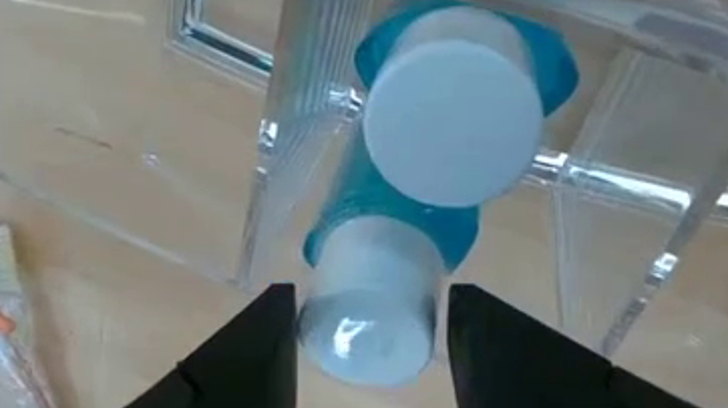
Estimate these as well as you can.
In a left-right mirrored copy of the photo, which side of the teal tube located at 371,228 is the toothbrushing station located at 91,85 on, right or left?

Right

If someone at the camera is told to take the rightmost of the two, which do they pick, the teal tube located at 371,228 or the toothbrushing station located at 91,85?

The teal tube

